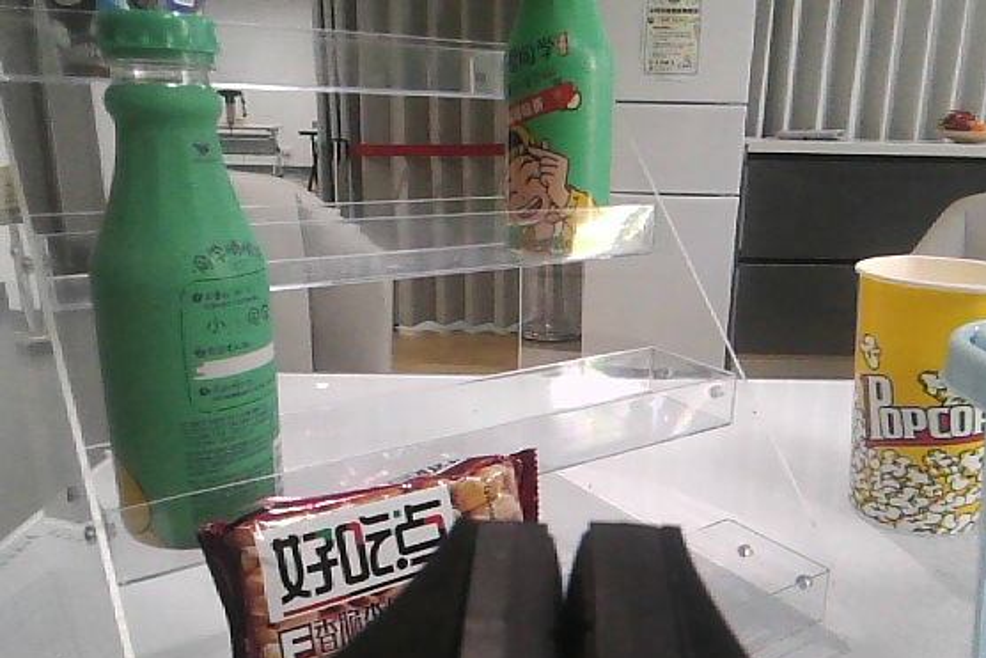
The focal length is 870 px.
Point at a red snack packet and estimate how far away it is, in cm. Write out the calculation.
Pixel: (305, 571)
Endpoints: (227, 618), (490, 456)
Span in the image = √((490 − 227)² + (618 − 456)²) = 309 px
Physical span ≈ 12.4 cm
Distance = focal length × physical span / span in the image = 870 × 12.4 / 309 = 34.9 cm
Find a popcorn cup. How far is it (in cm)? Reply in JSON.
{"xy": [919, 435], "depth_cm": 57.9}
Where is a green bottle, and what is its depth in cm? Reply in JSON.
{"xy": [179, 274], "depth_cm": 32.5}
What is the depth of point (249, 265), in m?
0.343
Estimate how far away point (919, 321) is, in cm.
55.6
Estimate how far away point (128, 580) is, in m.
0.337
